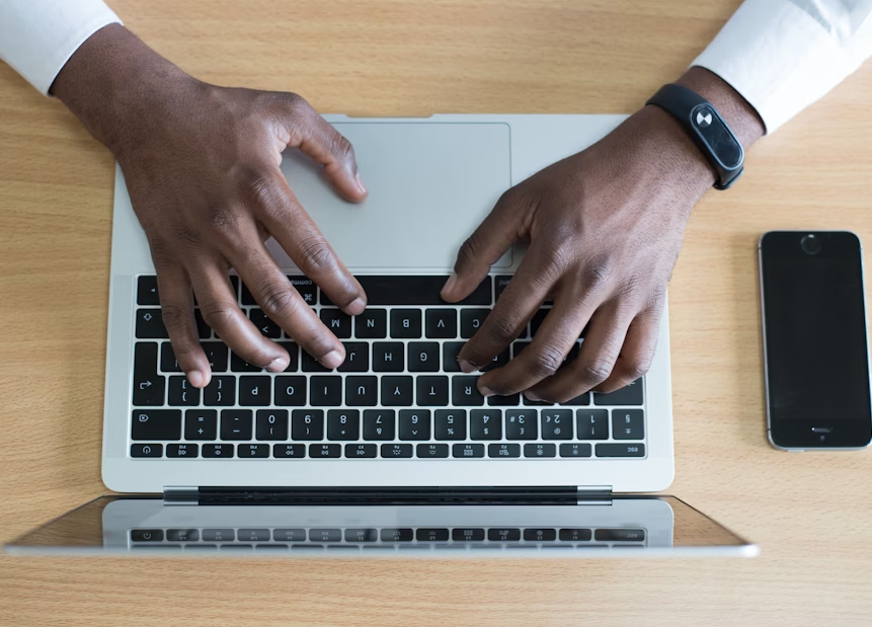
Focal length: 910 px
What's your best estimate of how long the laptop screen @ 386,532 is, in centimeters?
33.8
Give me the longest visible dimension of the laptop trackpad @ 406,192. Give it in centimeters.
13.7
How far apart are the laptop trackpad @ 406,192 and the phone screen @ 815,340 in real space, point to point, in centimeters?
23.3
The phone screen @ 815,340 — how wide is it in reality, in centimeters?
5.3
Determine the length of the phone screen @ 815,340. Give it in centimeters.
11.4
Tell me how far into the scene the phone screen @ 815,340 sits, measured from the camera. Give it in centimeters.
48.8
